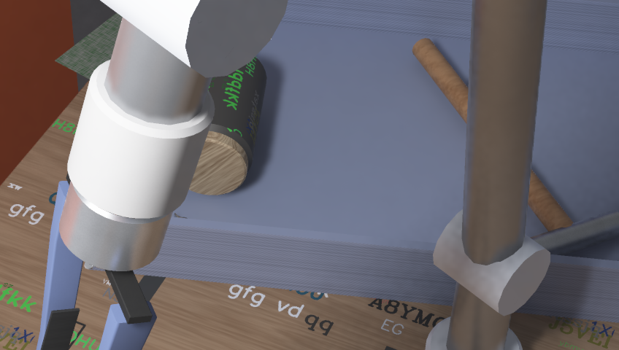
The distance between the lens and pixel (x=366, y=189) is one hundred fifty-six centimetres.
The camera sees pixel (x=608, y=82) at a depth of one hundred sixty-nine centimetres.
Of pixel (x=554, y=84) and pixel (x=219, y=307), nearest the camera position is pixel (x=219, y=307).
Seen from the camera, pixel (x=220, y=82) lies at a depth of one hundred fifty-four centimetres.
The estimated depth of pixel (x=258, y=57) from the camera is one hundred seventy centimetres.
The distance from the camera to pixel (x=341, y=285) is one hundred forty-five centimetres.
